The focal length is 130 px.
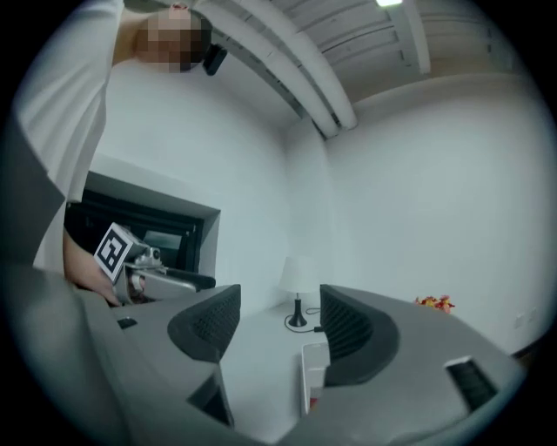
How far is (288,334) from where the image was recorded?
47.9 centimetres

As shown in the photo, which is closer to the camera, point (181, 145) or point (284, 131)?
point (181, 145)

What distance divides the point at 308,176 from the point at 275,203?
0.380 metres

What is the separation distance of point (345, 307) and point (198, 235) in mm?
927

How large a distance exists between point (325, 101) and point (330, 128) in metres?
0.337

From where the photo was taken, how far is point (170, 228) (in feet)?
2.229

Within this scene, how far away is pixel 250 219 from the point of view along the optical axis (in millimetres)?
833

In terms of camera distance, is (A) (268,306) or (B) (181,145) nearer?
(B) (181,145)

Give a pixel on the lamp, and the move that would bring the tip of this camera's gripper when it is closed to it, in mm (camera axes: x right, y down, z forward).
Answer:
[297, 284], offset (92, 247, 468)

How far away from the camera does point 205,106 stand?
2.307 ft

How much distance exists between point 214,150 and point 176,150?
0.237 metres

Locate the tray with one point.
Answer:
(312, 370)

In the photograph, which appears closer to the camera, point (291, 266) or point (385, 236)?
point (291, 266)

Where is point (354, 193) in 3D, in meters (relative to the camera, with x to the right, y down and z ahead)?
(0.631, -0.221, 0.998)

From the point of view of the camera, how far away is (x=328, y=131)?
46.05 inches

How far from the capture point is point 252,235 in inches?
32.51

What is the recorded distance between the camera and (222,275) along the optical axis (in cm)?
60.8

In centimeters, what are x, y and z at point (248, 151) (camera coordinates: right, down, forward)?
(-23.9, -54.1, 94.3)

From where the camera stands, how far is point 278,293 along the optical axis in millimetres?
896
